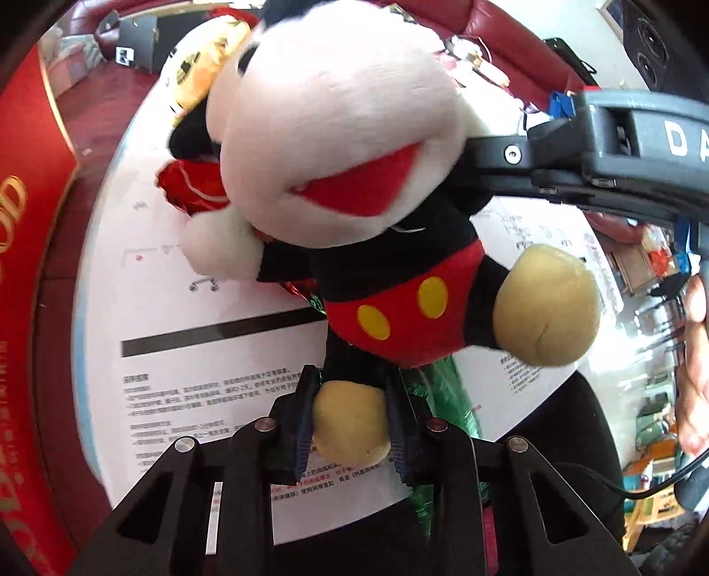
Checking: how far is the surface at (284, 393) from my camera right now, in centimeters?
Approx. 13.0 centimeters

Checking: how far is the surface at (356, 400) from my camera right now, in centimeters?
Approx. 9.8 centimeters

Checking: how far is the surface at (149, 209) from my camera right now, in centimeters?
Approx. 14.4 centimeters

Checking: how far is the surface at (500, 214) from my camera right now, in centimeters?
Approx. 25.1 centimeters

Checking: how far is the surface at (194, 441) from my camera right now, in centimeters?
Approx. 6.4 centimeters

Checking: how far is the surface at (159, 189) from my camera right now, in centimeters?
Approx. 15.2 centimeters

